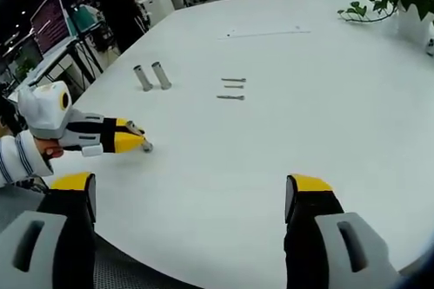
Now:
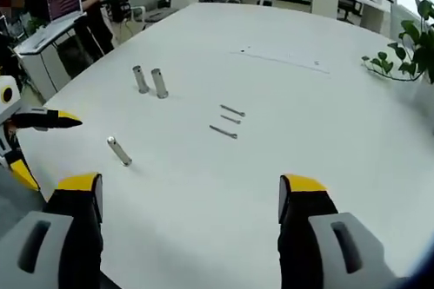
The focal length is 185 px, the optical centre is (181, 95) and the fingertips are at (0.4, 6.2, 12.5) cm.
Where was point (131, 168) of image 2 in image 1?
[153, 153]
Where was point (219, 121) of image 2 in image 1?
[224, 90]
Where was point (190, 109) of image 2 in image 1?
[195, 89]
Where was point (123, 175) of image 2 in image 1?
[144, 163]
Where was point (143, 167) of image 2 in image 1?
[163, 149]
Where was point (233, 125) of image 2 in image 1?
[237, 90]
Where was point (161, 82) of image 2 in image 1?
[162, 74]
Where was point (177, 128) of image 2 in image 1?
[187, 106]
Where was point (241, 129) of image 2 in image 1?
[246, 91]
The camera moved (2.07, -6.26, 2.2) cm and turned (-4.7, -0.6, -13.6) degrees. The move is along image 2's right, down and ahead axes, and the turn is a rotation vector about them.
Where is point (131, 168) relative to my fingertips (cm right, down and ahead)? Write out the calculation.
In image 1: (153, 153)
Lens distortion: too large to triangulate
Depth by eye ≈ 27.3 cm
Right of the camera ≈ -8.1 cm
Down from the camera ≈ 11.8 cm
From the fingertips = (right, down, depth) - fingertips = (-8.1, 11.8, 27.3) - (0.4, 6.2, 12.5) = (-8.5, 5.6, 14.8) cm
Between the fingers? no
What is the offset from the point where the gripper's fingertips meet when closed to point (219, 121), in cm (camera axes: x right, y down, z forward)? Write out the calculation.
In image 1: (224, 90)
Lens distortion: small
Corrected for the turn = (224, 90) rotated by (4.7, 0.6, 13.6) degrees = (228, 85)
Parallax in y = 85 - 121 = -36 px
Pixels from centre = 85 - 95 = -10 px
Depth = (focal length * move down - pixels from centre * move ahead) / parallax = (185 * (-6.26) - (-10) * 2.2) / (-36) = (-1158.1 - (-22)) / (-36) = -1136.1 / (-36) = 31.6 cm
Right of the camera = (x - centre x) * depth / focal length = (219 - 181) * 31.6 / 185 = 6.5 cm
Down from the camera = (y - centre y) * depth / focal length = (121 - 95) * 31.6 / 185 = 4.4 cm
From the fingertips = (right, down, depth) - fingertips = (6.5, 4.4, 31.6) - (0.4, 6.2, 12.5) = (6.1, -1.8, 19.1) cm
Between the fingers? no
